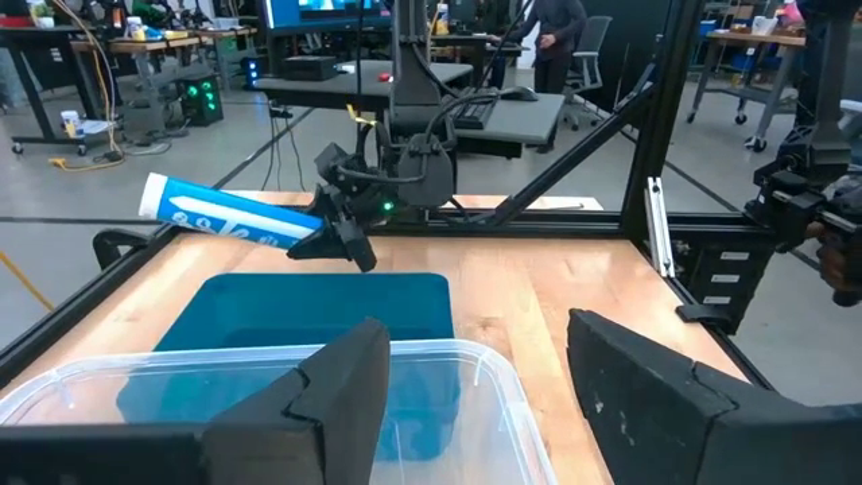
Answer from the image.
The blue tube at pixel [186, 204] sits 44.1 cm from the camera.
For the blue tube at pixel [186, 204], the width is 4.4 cm.
